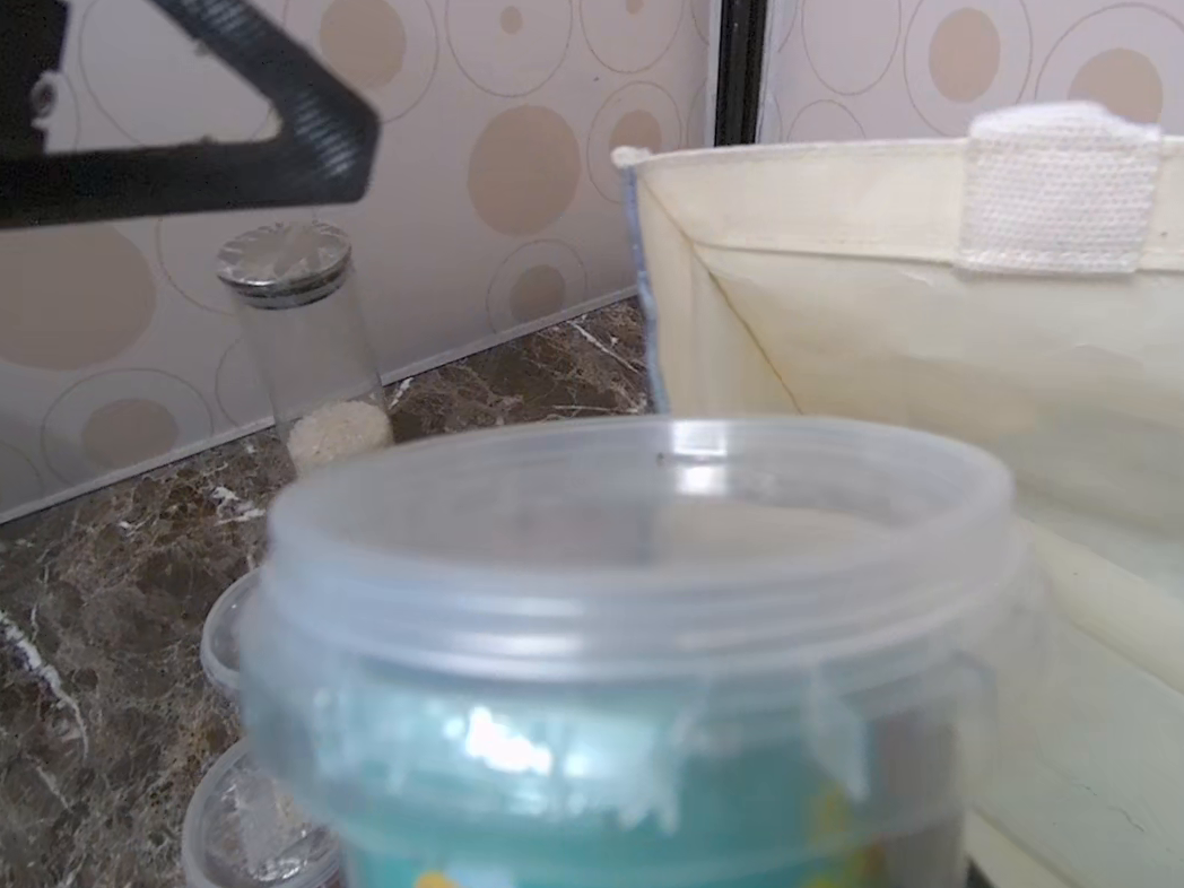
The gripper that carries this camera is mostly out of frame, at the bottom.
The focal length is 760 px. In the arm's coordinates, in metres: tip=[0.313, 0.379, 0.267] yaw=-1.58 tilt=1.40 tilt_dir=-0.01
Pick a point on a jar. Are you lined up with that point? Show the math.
Jar: pixel (285, 267)
Spot straight below the gripper: below the image
Error right in the image ≈ -0.204 m
Error up in the image ≈ 0.319 m
Image right, in the arm's axes = (cos(yaw), sin(yaw)) = (cos(-1.58), sin(-1.58)) = (-0.009, -1.000)
Image up, in the arm's axes = (-sin(yaw), cos(yaw)) = (1.000, -0.009)
Move = error right × image right + error up × image up = -0.204 × (-0.009, -1.000) + 0.319 × (1.000, -0.009) = (0.321, 0.201) m
Target = tip + move = (0.313, 0.379) + (0.321, 0.201) = (0.634, 0.580) m
Distance to move = √(0.321² + 0.201²) = 0.379 m
Lined up (within 0.02 m)? 0.379 ≥ 0.02, so no
